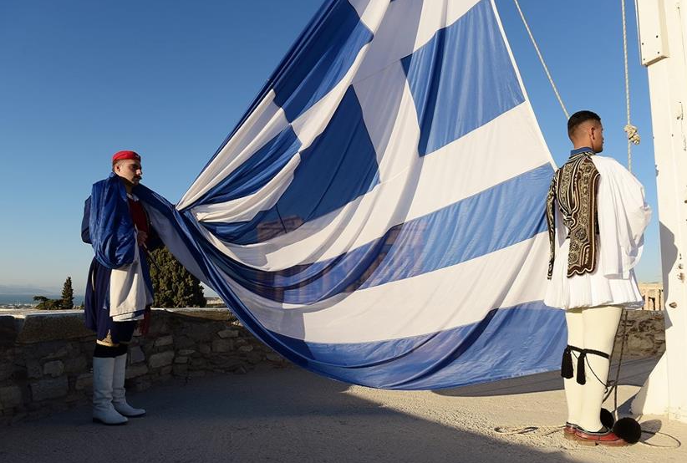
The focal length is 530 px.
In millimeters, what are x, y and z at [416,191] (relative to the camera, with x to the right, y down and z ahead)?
(479, -260, 3497)

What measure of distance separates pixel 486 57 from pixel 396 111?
0.68m

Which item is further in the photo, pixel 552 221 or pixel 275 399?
pixel 275 399

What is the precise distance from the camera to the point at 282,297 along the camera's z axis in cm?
347

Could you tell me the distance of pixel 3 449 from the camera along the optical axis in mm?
2612

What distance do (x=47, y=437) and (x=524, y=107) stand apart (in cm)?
336

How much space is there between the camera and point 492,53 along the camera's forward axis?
3477 mm

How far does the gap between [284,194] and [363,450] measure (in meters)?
1.65

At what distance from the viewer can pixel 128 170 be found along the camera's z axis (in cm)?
334

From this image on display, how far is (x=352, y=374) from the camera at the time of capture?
10.9 ft

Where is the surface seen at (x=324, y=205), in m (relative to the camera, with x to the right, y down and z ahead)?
(-0.12, -0.17, 3.51)

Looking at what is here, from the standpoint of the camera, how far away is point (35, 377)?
325 centimetres

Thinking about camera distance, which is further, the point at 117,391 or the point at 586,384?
the point at 117,391

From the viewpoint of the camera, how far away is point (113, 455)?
2.51 meters

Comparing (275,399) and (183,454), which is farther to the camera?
(275,399)

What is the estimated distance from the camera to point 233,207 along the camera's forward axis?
11.3ft

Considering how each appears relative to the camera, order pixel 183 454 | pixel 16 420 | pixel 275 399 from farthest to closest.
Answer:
pixel 275 399
pixel 16 420
pixel 183 454

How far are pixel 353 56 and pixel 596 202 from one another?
1.76 m

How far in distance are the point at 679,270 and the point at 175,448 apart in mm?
2963

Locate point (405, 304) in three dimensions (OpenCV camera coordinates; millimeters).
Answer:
(395, 464, 3387)

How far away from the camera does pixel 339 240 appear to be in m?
3.50

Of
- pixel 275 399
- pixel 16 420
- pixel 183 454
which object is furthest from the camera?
pixel 275 399

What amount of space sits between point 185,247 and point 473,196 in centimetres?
189
